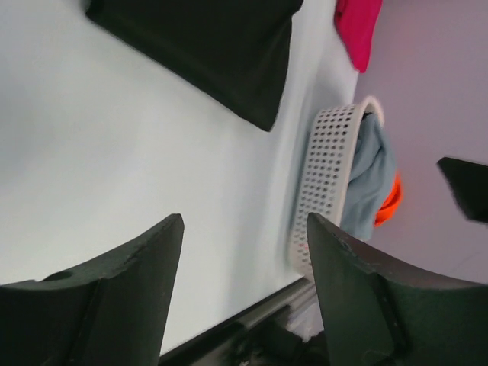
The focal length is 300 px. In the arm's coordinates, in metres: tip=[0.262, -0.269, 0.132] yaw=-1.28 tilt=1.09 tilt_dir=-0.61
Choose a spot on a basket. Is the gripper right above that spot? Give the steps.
Basket: at (328, 175)
Where the gripper would land: (102, 183)
Error right in the picture ~ 0.346 m
Error up in the picture ~ -0.066 m (measured in the arm's xy plane; from this camera angle, the point appears above the landing spot)
Picture right, in the arm's axes = (cos(yaw), sin(yaw)) = (cos(-1.28), sin(-1.28)) = (0.287, -0.958)
Picture up, in the arm's axes = (-sin(yaw), cos(yaw)) = (0.958, 0.287)
Move = error right * picture right + error up * picture up = 0.346 * (0.287, -0.958) + (-0.066) * (0.958, 0.287) = (0.036, -0.350) m
Goal = tip + move = (0.262, -0.269) + (0.036, -0.350) = (0.298, -0.619) m
Distance to move = sqrt(0.036**2 + (-0.350)**2) = 0.352 m
Lined up (within 0.02 m)? 0.352 >= 0.02, so no
